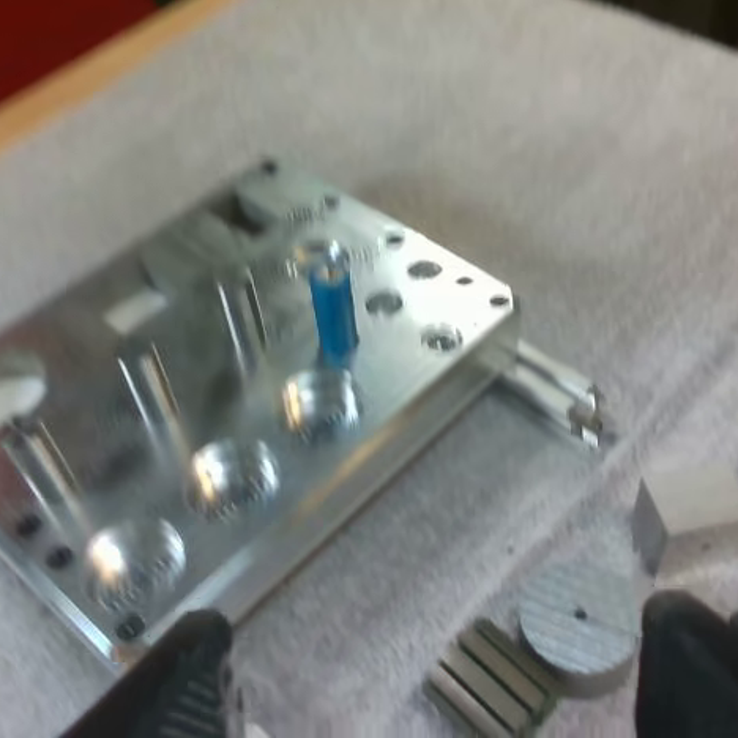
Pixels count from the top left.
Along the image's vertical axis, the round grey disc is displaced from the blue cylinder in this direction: down.
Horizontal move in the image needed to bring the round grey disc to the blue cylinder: left.
